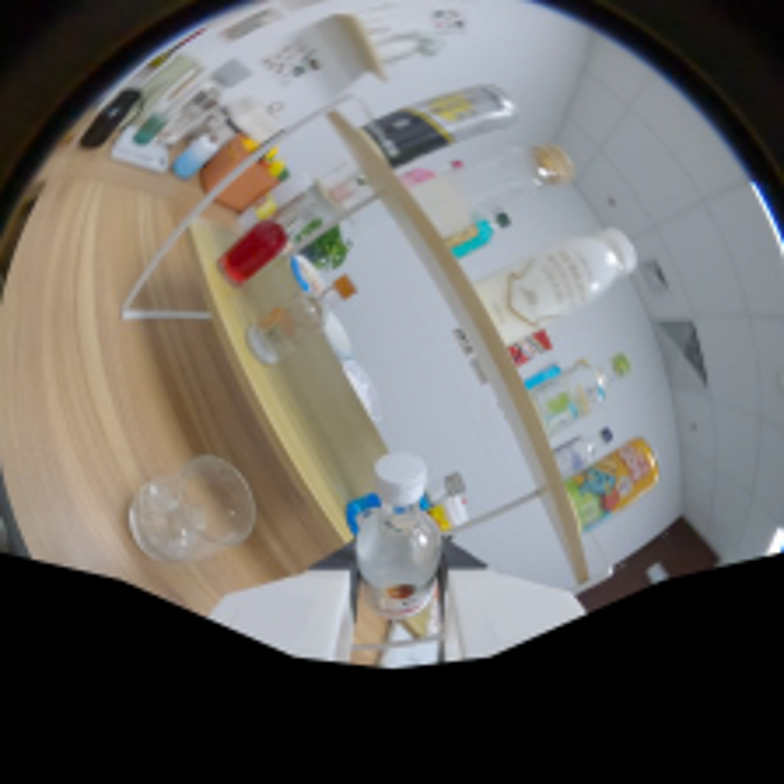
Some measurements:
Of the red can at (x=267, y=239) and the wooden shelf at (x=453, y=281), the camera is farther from the red can.
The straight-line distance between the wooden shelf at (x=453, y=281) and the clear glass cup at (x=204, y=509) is 25.7 centimetres.
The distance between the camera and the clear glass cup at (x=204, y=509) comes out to 20.7 centimetres.
